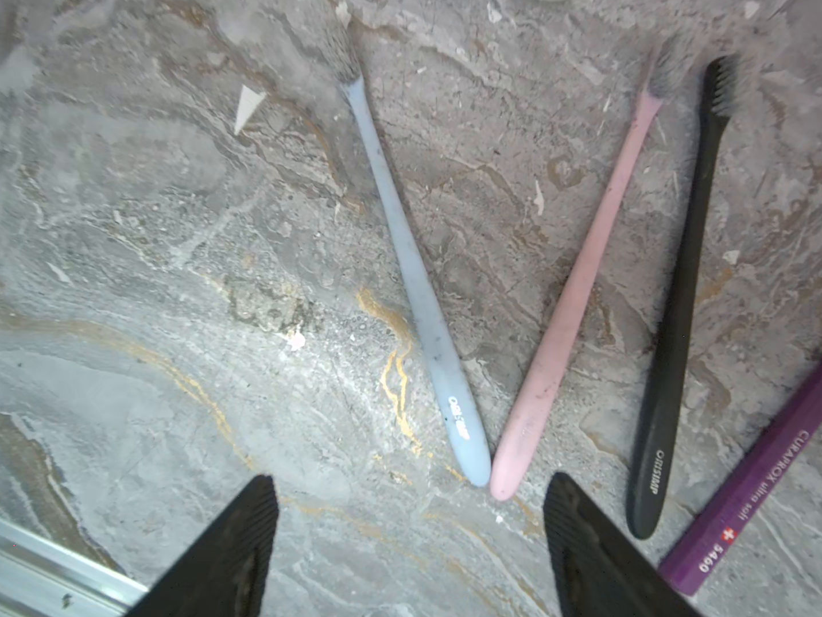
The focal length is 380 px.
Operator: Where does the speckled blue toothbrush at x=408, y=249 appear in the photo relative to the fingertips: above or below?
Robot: above
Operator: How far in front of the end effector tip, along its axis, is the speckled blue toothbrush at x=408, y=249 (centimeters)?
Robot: 8.9 centimeters
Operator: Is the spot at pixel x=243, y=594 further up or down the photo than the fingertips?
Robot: down
